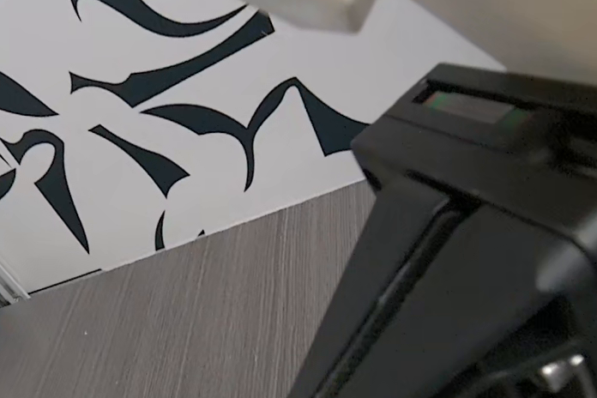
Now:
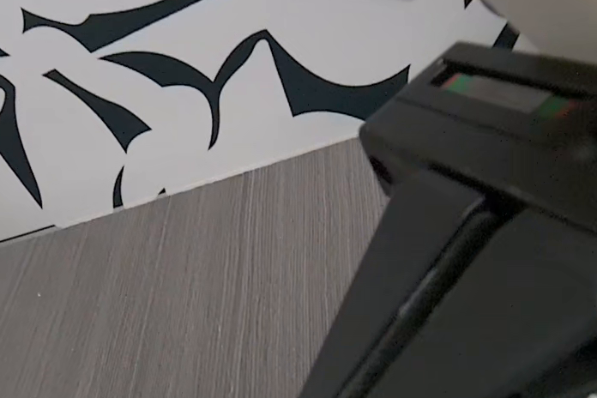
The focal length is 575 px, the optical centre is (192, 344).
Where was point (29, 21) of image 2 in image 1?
[76, 83]
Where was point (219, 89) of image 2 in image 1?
[252, 134]
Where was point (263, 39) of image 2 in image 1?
[293, 86]
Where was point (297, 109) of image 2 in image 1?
[328, 149]
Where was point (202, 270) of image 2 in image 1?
[239, 304]
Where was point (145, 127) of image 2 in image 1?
[184, 173]
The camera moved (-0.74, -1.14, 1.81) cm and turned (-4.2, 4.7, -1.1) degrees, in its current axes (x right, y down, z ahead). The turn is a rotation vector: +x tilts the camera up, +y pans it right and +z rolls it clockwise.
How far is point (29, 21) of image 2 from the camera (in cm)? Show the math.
Same point in image 1: (76, 83)
Lens distortion: small, but non-square pixels can throw off triangulation
Estimated depth ≈ 56.3 cm
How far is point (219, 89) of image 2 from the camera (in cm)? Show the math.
Same point in image 1: (252, 134)
Lens distortion: small, but non-square pixels can throw off triangulation
Estimated depth ≈ 59.4 cm
